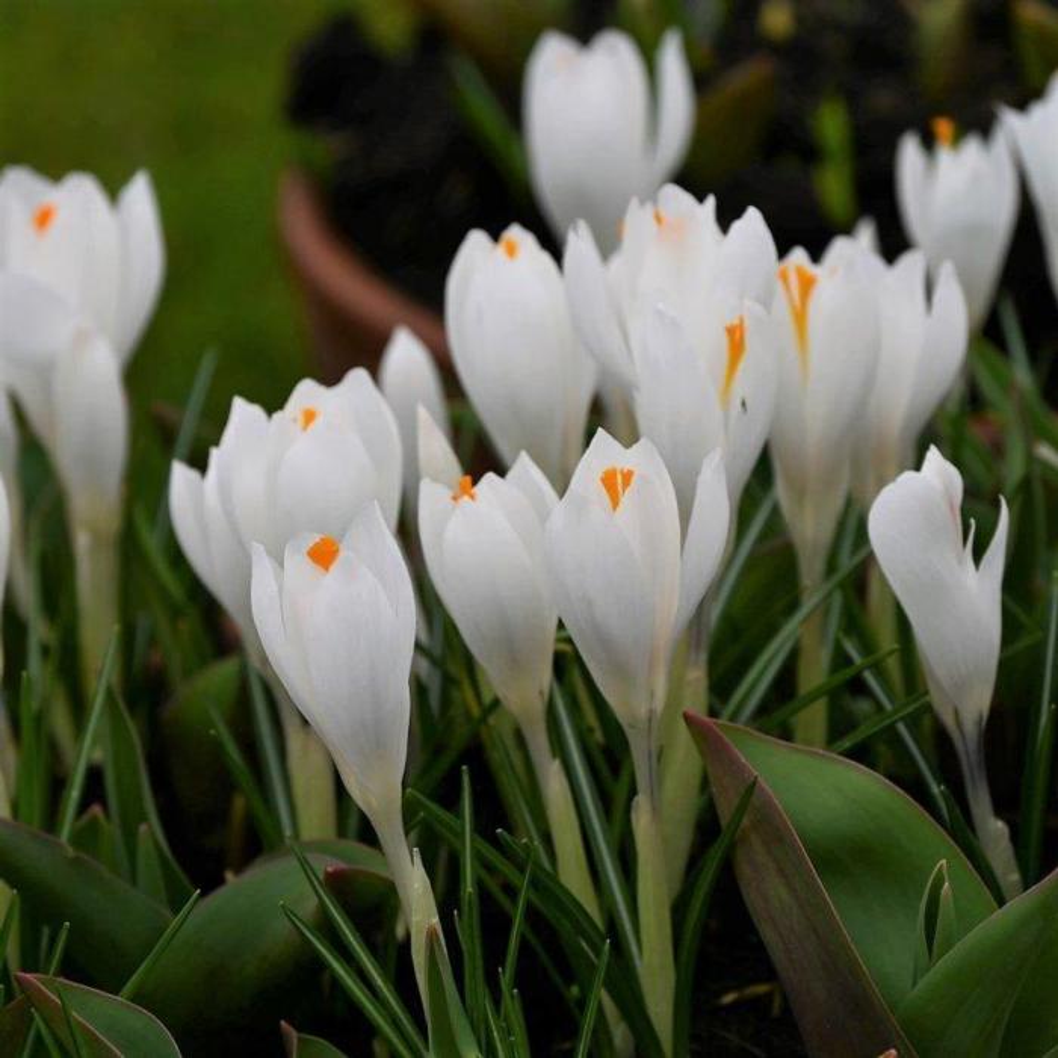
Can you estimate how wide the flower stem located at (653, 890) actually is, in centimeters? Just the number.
0.5

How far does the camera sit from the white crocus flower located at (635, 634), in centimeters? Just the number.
48.2

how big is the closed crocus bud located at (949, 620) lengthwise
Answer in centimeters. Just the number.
7.5

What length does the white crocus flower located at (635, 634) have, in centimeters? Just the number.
9.7

